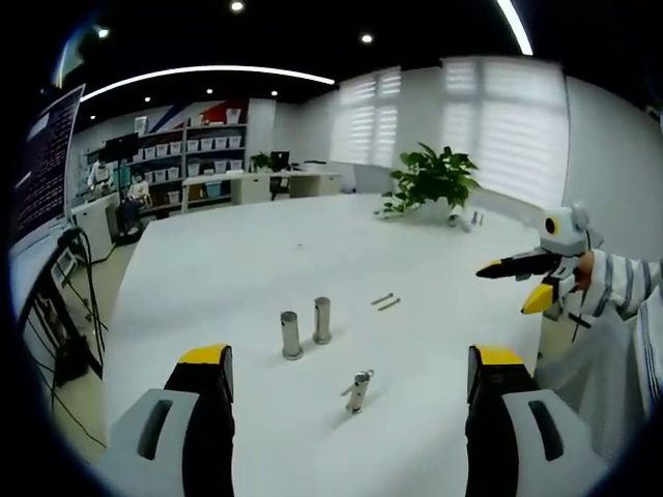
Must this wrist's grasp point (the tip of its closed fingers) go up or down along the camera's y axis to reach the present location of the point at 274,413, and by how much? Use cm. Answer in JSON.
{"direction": "down", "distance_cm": 10.6}

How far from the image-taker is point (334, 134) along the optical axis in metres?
3.887

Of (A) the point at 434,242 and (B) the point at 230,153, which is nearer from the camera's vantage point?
(A) the point at 434,242

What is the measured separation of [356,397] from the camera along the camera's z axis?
6.82 inches

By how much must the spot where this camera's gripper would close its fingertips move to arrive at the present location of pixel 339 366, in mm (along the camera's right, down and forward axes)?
(-12, 80, 131)

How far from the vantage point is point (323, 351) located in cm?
26.5

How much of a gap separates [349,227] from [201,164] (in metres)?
4.775

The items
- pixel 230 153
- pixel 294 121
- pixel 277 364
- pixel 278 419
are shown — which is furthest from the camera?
pixel 294 121

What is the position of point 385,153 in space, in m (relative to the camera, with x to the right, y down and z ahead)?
(0.602, -1.520, 3.050)

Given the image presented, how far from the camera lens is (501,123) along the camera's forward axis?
1640 millimetres

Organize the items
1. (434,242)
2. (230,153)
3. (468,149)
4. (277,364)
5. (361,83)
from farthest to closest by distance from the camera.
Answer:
(230,153) → (361,83) → (468,149) → (434,242) → (277,364)

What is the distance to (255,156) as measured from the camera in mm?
2895

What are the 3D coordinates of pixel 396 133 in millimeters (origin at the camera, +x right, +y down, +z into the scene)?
(732, -1767, 2804)

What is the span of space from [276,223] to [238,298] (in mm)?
437

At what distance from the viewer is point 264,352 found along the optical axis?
0.250 metres

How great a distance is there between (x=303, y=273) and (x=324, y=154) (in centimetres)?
434.0

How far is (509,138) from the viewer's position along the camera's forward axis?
1633mm

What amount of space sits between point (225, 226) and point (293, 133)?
5.429 metres

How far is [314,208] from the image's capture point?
3.173ft

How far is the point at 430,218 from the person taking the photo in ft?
3.287

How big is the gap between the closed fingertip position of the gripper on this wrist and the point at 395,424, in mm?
140

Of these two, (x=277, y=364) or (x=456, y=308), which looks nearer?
(x=277, y=364)

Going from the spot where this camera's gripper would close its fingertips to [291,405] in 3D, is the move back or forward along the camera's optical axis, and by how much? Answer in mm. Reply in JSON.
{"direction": "forward", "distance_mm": 72}

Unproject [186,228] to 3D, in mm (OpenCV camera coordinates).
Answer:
(-568, -92, 631)

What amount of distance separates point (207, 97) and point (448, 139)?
527.5 cm

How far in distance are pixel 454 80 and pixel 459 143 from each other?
0.910 metres

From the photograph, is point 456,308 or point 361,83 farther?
point 361,83
